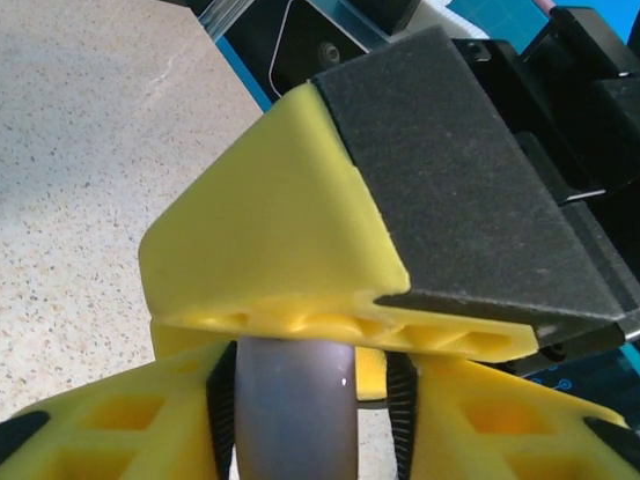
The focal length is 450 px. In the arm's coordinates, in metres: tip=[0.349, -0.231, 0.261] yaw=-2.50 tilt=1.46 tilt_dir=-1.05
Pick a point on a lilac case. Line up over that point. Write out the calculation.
Lilac case: at (294, 408)
Spot straight below the gripper: (313, 367)
Offset right in the picture: about -0.013 m
Offset up in the picture: about -0.018 m
Picture right, in the arm's axes = (cos(yaw), sin(yaw)) = (cos(-2.50), sin(-2.50)) = (-0.801, -0.598)
Picture up, in the arm's axes = (-sin(yaw), cos(yaw)) = (0.598, -0.801)
Move = offset right * picture right + offset up * picture up = -0.013 * (-0.801, -0.598) + (-0.018) * (0.598, -0.801) = (0.000, 0.022) m
Target = tip + move = (0.349, -0.231) + (0.000, 0.022) = (0.349, -0.209) m
Length of the move = sqrt(0.000^2 + 0.022^2) = 0.022 m
Lined up before the move (within 0.02 m)? 0.022 >= 0.02, so no
